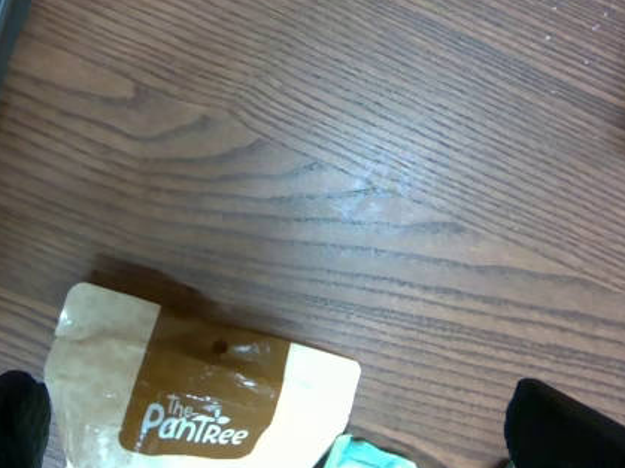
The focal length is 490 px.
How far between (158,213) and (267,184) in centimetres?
5.8

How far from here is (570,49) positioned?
0.871ft

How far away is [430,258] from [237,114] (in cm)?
12.8

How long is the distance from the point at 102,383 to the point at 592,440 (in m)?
0.201

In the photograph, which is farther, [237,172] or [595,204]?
[595,204]

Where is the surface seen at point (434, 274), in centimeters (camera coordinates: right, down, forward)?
(6.5, 2.2, 26.9)

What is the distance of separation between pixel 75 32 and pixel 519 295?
0.271 m

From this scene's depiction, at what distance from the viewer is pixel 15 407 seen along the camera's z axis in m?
0.084

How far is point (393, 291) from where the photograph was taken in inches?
10.50

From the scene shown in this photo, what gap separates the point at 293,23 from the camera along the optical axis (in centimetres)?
24.3

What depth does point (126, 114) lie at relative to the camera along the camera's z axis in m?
0.236

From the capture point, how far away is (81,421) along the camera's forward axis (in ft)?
0.698

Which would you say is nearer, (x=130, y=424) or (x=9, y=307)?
(x=130, y=424)

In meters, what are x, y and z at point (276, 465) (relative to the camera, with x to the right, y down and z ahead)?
(-0.019, 0.120, 0.250)

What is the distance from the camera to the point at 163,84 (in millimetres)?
237

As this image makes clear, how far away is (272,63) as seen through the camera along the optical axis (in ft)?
0.799

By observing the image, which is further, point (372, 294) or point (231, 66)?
point (372, 294)
